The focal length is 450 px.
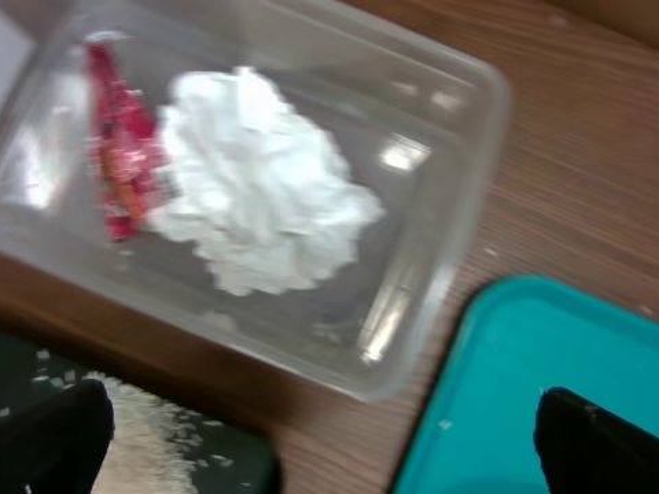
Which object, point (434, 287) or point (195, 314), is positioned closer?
point (434, 287)

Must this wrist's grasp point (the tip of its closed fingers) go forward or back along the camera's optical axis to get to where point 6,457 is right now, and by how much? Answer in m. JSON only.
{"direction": "back", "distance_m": 0.030}

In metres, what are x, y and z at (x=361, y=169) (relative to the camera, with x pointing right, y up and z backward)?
(0.024, 0.058, -0.333)

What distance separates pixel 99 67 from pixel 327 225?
19.2cm

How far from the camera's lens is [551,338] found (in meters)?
0.32

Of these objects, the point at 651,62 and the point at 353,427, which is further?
the point at 651,62

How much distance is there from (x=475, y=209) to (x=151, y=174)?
0.705 feet

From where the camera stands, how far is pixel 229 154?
296 millimetres

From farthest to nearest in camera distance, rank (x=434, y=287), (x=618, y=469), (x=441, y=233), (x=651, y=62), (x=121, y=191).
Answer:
(x=651, y=62)
(x=441, y=233)
(x=121, y=191)
(x=434, y=287)
(x=618, y=469)

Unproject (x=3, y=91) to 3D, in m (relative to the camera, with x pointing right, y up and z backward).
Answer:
(-0.226, 0.108, -0.304)

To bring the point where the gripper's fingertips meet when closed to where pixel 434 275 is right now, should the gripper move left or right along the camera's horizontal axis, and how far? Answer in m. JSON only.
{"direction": "right", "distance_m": 0.055}

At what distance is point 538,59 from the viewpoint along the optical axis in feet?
1.16

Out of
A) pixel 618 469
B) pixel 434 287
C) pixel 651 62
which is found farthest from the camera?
pixel 651 62

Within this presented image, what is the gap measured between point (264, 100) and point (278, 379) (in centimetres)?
19.8

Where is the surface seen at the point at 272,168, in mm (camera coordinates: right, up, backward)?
(-39, 54, -305)

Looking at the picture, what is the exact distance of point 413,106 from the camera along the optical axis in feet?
1.01

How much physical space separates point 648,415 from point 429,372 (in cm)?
15.8

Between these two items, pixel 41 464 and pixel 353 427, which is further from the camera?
pixel 353 427

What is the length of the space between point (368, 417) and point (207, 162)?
0.21 meters

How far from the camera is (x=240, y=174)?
0.29 m

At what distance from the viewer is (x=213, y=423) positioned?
0.31 metres

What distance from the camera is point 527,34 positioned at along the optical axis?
1.166ft

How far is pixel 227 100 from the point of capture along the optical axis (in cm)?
30.9

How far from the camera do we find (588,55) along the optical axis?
354mm

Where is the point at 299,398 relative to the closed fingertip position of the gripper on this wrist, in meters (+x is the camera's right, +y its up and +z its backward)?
(-0.019, -0.073, -0.218)

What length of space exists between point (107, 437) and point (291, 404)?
228mm

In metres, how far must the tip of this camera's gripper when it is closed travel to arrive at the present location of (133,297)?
0.16
